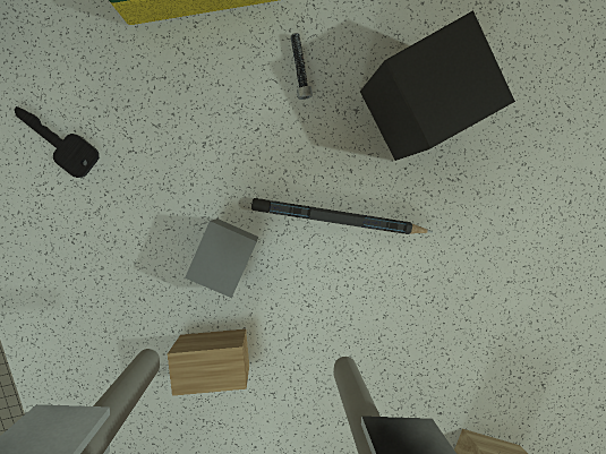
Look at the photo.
Which one is farther, camera-wise: the cube at pixel (436, 88) or the spot at (357, 136)? Answer in a sentence.

That would be the spot at (357, 136).

How far does the camera sit from the spot at (552, 369) (centimeters)? Answer in a sentence.

I'd estimate 25.0 centimeters.

How far away from the viewer does the block at pixel (221, 257) sit (centimeters)? Tell me briefly.

About 19.4 centimeters from the camera.

Camera distance of the bolt at pixel (300, 68) (centimeters)? Tell me briefly.

Roughly 21.2 centimeters from the viewpoint.

How far does the camera sit from the pencil at pixel (336, 216) (centimeters)? Answer in a sentence.

I'd estimate 22.0 centimeters.

Please compare the spot at (248, 2) and the spot at (521, 324) and say which is nearer to the camera. Answer in a sentence.

The spot at (248, 2) is closer.

I want to know how far the block at pixel (221, 257) is from the pencil at pixel (336, 216). [centimeters] Tell me briefly.

Roughly 7.7 centimeters.

